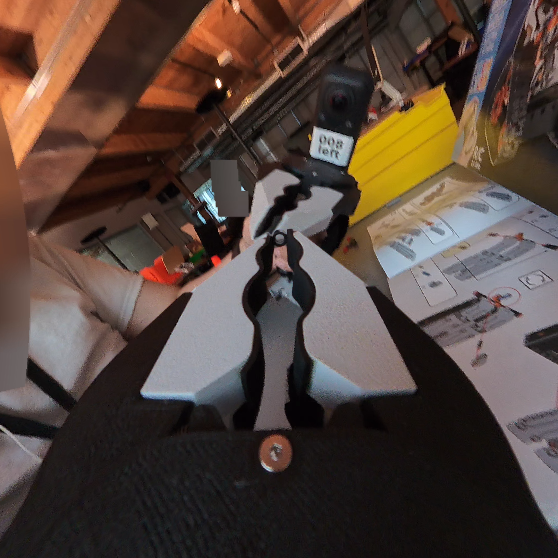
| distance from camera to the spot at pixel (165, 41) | 8.2 feet |
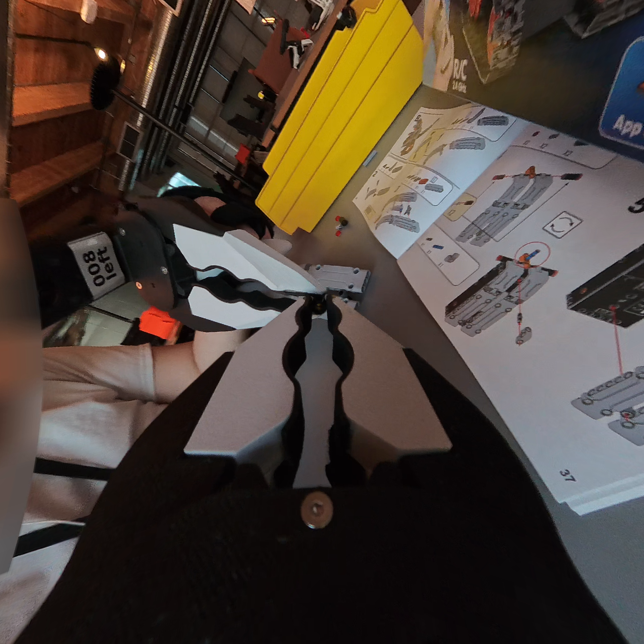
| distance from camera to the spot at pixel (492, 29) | 0.5 feet |
